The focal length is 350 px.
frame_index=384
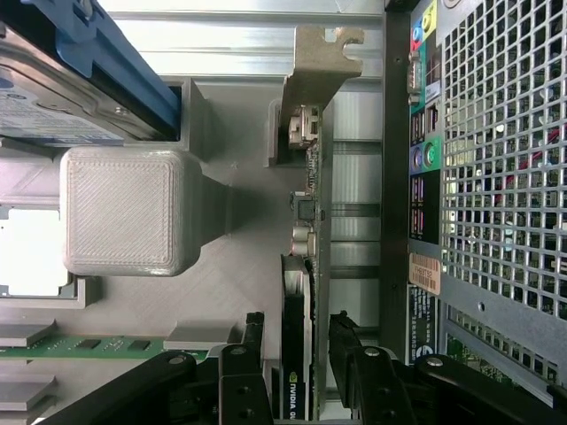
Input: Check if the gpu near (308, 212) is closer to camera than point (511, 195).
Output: no
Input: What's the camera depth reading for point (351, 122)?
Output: about 22.1 cm
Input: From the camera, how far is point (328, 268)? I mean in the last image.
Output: about 21.7 cm
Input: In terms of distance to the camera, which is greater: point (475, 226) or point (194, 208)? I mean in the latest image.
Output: point (475, 226)
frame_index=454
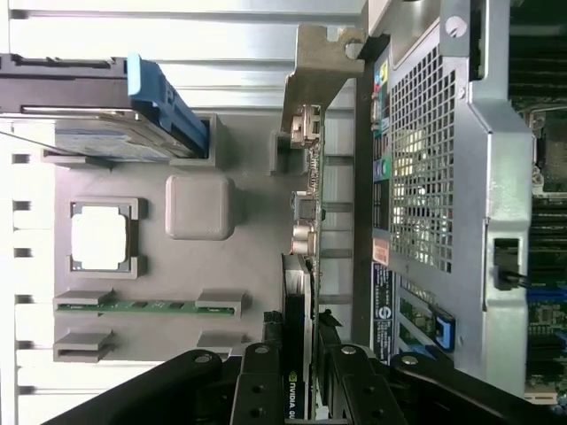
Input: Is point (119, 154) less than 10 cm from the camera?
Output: no
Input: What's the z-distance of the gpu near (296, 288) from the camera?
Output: about 13.9 cm
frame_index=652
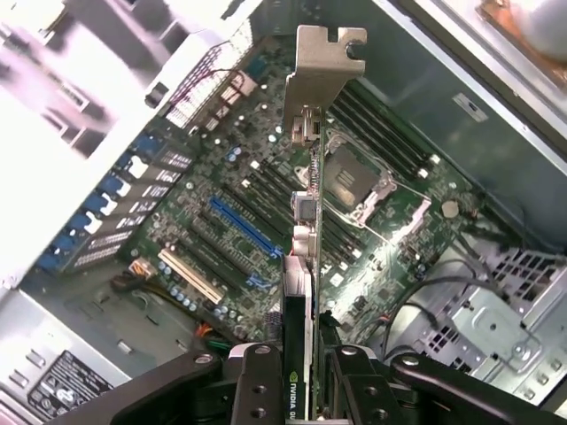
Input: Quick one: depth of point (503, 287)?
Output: about 37.6 cm
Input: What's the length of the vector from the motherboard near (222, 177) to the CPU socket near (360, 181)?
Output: about 15.5 cm
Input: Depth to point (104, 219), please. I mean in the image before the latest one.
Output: about 27.4 cm
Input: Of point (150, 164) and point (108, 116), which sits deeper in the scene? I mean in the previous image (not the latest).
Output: point (150, 164)
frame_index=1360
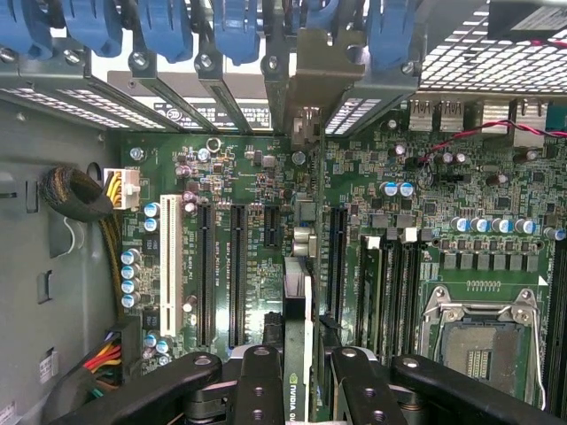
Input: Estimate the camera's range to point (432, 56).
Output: about 13.3 cm
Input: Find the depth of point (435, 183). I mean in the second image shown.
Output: about 17.4 cm
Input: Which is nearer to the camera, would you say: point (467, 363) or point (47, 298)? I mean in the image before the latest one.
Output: point (47, 298)
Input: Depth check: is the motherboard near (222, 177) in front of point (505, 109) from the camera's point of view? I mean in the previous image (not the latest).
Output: no
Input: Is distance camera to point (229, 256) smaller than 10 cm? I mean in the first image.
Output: no
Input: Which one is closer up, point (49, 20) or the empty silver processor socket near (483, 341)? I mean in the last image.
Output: point (49, 20)
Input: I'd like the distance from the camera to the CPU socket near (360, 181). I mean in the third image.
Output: about 39.4 cm
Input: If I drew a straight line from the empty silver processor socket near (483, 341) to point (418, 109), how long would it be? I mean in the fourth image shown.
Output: about 15.3 cm
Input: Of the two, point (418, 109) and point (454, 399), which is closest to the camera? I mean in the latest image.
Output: point (454, 399)
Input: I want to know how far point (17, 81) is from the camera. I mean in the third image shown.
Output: about 40.0 cm
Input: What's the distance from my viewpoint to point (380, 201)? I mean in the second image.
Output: about 26.4 cm
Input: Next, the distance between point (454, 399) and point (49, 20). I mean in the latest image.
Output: about 14.9 cm
